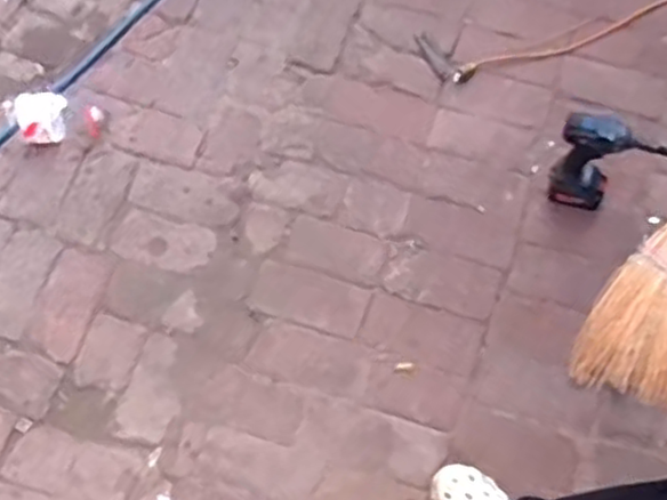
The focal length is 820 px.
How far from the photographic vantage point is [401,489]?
148.0 cm

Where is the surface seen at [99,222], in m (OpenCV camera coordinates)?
(-0.472, -0.055, 1.719)

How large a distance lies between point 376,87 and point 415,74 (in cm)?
9.1

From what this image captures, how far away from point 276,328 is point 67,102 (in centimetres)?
68.6

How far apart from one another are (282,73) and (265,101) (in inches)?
3.08

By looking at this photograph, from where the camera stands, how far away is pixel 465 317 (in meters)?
1.611

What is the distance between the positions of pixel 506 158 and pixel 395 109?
10.44 inches

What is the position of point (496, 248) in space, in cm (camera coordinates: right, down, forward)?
(33.6, -0.4, 166.5)

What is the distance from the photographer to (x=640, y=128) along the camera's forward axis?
1.756 meters

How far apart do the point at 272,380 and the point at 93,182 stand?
0.575 m

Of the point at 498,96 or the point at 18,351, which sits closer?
the point at 18,351

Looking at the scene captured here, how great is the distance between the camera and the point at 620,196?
1682 mm

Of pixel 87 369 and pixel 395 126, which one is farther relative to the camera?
pixel 395 126

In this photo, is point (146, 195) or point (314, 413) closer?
point (314, 413)

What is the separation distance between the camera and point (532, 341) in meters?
1.575

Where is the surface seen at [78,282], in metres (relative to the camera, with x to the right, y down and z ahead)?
(-0.501, 0.066, 1.667)

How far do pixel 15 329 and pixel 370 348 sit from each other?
2.252ft

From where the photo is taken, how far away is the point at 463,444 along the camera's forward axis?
59.01 inches

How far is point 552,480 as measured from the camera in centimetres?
147.0

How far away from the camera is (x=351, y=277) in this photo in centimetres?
164.8

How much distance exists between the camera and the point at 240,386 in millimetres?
1580
